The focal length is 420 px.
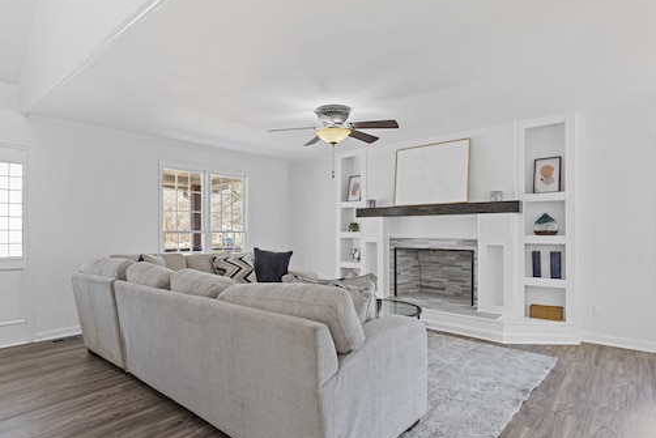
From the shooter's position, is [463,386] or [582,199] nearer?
[463,386]

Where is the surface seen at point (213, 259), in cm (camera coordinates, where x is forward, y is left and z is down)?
(519, 145, 51)

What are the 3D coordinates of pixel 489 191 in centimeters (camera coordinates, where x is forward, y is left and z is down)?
(540, -202, -34)

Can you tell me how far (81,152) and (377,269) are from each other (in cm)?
427

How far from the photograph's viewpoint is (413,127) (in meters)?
5.32

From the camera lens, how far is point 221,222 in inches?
260

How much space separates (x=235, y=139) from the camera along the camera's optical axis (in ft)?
18.8

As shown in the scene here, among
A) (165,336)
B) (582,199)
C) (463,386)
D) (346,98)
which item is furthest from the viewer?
(582,199)

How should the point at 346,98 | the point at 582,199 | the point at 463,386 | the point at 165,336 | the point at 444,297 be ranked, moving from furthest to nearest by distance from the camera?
the point at 444,297
the point at 582,199
the point at 346,98
the point at 463,386
the point at 165,336

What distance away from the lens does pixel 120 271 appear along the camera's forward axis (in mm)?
3393

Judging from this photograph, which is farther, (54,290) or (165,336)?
(54,290)

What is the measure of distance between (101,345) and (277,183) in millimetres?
4427

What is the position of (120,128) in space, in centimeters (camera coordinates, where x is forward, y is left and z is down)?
(508, 259, -112)

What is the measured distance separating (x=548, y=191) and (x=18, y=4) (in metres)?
5.80

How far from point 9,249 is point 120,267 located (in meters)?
1.86

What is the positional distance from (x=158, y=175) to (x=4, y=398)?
3.34m

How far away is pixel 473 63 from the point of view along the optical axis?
3.36 metres

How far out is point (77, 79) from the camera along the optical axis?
348 cm

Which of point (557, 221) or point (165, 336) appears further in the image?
point (557, 221)

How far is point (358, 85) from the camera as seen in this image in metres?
3.73

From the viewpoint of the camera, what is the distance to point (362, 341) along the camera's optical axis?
206 centimetres

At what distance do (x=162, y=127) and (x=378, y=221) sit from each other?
3273 mm

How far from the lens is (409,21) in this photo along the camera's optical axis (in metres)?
2.68
